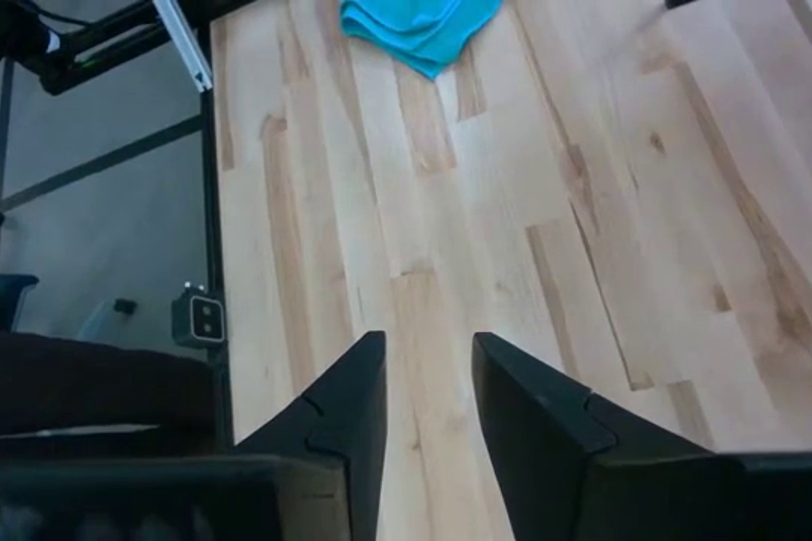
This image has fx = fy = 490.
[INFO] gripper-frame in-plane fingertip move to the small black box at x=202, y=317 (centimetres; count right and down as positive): (-20.0, 15.8)
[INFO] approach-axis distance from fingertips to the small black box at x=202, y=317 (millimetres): 338
